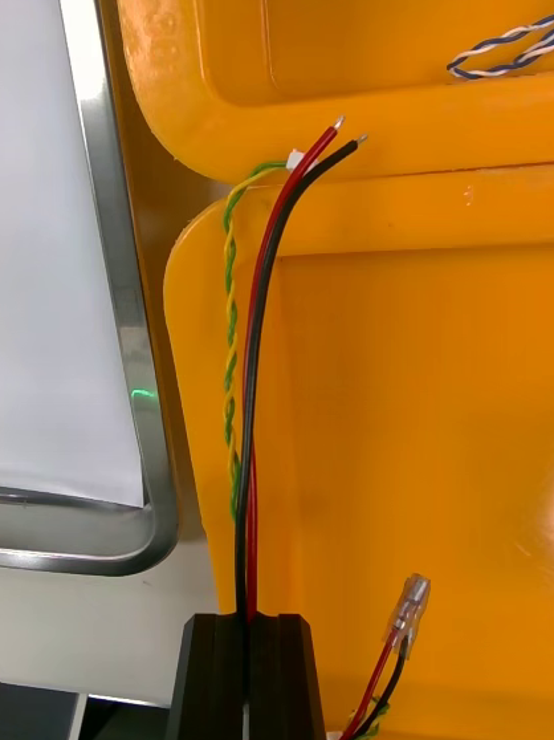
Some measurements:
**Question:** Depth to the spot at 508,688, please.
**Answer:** Roughly 256 mm.

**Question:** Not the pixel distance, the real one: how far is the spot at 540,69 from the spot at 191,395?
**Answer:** Roughly 132 mm.

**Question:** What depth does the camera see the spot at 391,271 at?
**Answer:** Roughly 181 mm.

